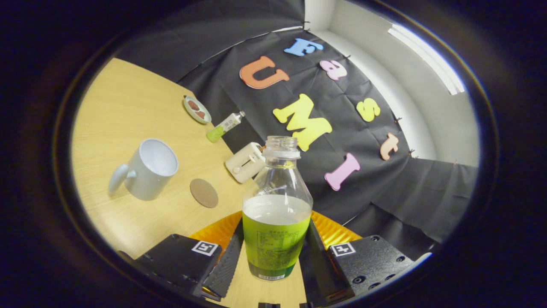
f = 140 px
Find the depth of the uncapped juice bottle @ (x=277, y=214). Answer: 3.5 inches
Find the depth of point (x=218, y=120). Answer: 32.0 inches
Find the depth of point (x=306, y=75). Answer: 31.0 inches
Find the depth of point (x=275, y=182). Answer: 4.0 inches
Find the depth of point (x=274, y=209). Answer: 3.6 inches
